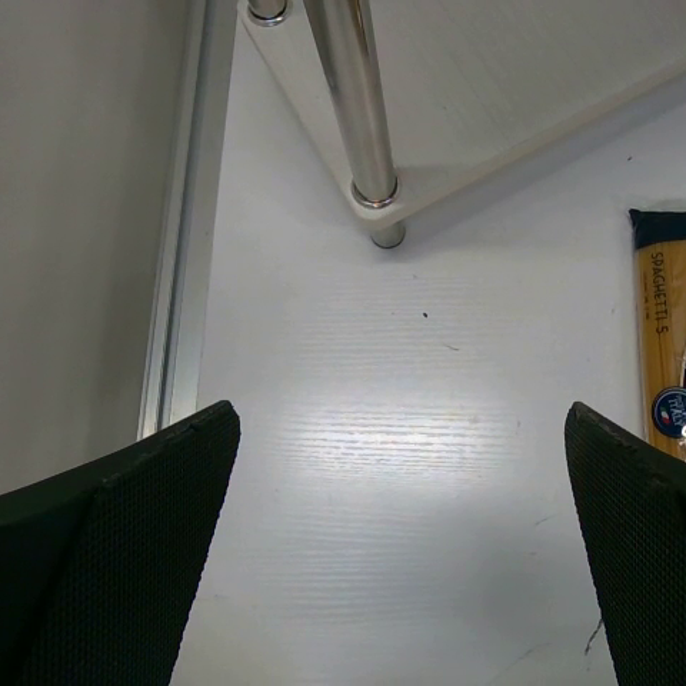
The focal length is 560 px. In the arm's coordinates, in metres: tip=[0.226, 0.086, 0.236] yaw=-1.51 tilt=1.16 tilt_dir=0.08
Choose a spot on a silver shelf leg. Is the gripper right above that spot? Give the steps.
Silver shelf leg: at (342, 22)
Spot straight below the gripper: (427, 468)
Gap right in the picture ≈ -0.025 m
Gap up in the picture ≈ 0.151 m
Picture right, in the arm's axes = (cos(yaw), sin(yaw)) = (cos(-1.51), sin(-1.51)) = (0.061, -0.998)
Picture up, in the arm's axes = (-sin(yaw), cos(yaw)) = (0.998, 0.061)
Move = gap right · picture right + gap up · picture up = -0.025 · (0.061, -0.998) + 0.151 · (0.998, 0.061) = (0.149, 0.034) m
Goal = tip + move = (0.226, 0.086) + (0.149, 0.034) = (0.375, 0.120) m
Distance to move = √(0.149² + 0.034²) = 0.153 m
Lined up (within 0.02 m)? 0.153 ≥ 0.02, so no
